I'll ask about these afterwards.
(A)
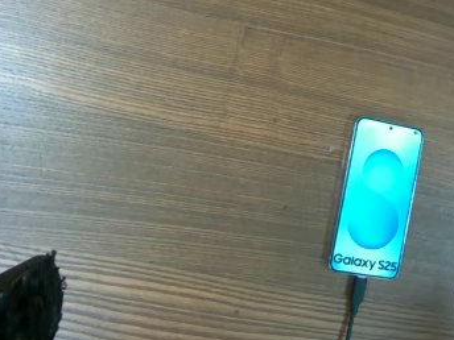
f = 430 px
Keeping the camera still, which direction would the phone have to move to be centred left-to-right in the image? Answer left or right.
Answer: left
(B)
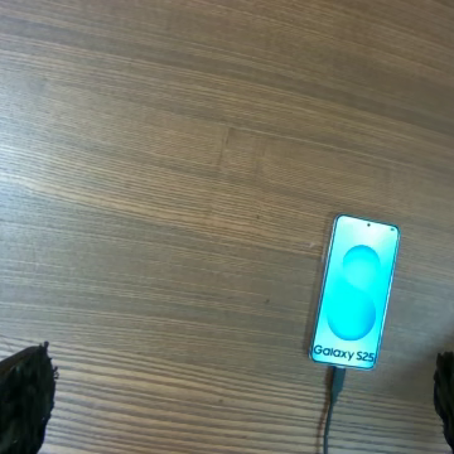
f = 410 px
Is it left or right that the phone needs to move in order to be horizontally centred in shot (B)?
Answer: left
